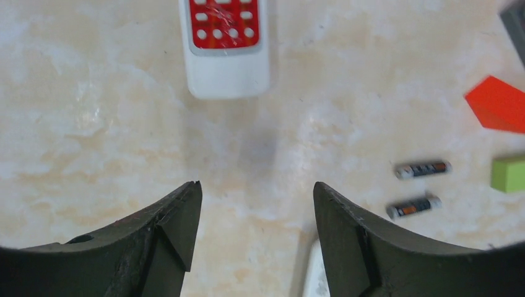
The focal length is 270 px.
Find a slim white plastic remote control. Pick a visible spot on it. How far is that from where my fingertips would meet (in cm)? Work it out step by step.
Where the fingertips would meet: pixel (255, 187), depth ≈ 14.9 cm
Slim white plastic remote control: pixel (225, 24), depth ≈ 16.2 cm
Ahead = object depth − fingertip depth = 16.2 − 14.9 = 1.3 cm
Right of the fingertips ≈ -1.9 cm
Down from the fingertips ≈ -9.7 cm
Total distance = √(ahead² + right² + down²) = √(1.3² + (-1.9)² + (-9.7)²) = 10.0 cm
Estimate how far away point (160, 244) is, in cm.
8.9
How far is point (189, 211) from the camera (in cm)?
12.5
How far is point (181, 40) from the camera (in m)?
0.178
